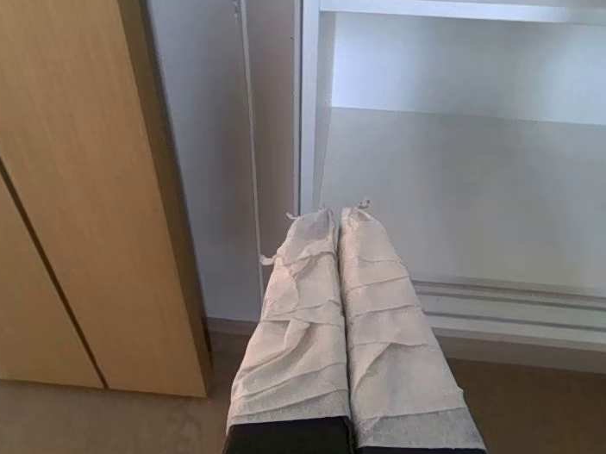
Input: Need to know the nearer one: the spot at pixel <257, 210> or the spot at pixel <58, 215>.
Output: The spot at pixel <58, 215>
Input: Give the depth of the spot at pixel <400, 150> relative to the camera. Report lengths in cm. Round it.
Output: Around 120 cm
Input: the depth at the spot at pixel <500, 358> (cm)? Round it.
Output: Around 90 cm
